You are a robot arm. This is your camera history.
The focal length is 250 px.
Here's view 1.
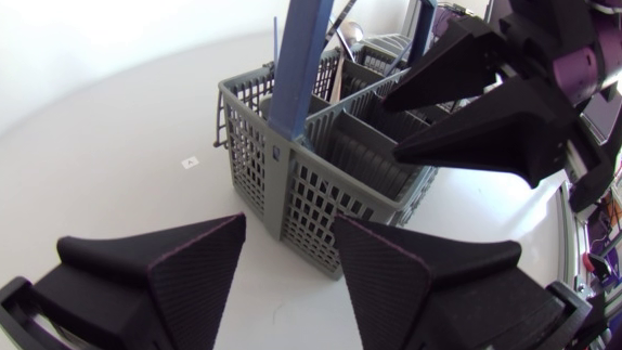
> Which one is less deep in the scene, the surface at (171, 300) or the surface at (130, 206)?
It looks like the surface at (171, 300) is nearer.
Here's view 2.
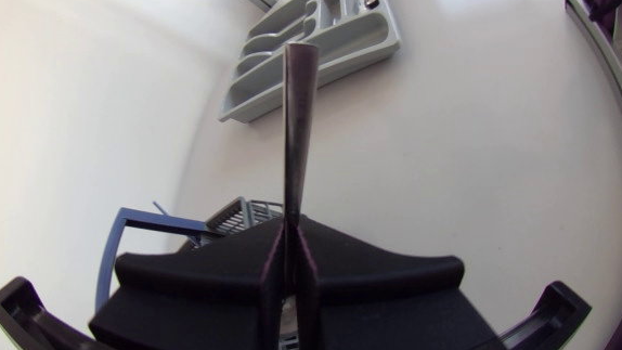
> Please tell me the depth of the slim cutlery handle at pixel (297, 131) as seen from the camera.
I'd estimate 0.066 metres.
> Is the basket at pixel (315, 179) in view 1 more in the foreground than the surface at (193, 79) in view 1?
yep
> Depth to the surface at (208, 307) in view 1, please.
Somewhere near 0.065 metres.
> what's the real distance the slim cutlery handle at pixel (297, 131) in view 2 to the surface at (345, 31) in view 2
Straight line: 0.333 metres.
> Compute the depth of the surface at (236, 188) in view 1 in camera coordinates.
0.234 metres.
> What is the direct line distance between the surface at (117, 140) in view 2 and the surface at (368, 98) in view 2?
Around 0.627 metres, point to point.
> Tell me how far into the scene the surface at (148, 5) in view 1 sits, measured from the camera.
It's 0.354 metres away.
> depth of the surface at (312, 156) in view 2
I'd say 0.329 metres.
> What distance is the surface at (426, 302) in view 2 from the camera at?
Close to 0.039 metres.
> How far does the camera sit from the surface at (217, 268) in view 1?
About 0.075 metres.
